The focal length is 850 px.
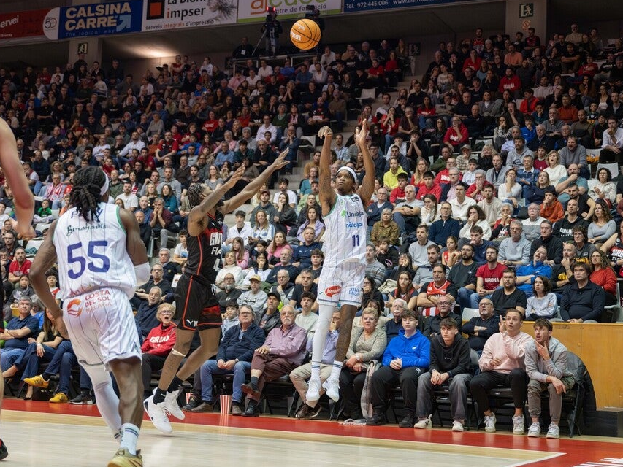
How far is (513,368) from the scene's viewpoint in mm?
10066

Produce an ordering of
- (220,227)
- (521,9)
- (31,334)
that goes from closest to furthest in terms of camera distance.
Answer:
(220,227) → (31,334) → (521,9)

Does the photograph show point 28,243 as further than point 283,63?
No

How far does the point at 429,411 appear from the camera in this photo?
10.4m

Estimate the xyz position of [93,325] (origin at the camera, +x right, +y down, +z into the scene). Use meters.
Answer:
(-1.27, 0.54, 4.92)

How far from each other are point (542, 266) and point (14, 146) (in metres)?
9.29

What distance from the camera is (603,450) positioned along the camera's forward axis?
7.96 metres

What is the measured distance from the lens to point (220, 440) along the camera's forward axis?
7.66 m

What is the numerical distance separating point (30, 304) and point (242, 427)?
5615 millimetres

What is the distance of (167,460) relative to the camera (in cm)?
610

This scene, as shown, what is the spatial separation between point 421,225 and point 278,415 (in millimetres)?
3808

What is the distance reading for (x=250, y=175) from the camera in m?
17.5

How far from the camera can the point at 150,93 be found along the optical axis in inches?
938

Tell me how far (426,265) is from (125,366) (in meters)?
8.52

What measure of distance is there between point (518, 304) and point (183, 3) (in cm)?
1633

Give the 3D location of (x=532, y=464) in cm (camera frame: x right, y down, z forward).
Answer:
(172, 179, 658)

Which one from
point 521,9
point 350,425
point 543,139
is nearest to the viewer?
point 350,425

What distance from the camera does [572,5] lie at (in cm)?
2074

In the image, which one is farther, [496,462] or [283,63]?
[283,63]

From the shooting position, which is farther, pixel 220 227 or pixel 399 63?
pixel 399 63

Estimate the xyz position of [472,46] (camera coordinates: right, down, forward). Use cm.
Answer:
(382, -443, 2018)

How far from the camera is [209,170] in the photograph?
17897 mm

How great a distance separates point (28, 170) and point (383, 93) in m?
8.91
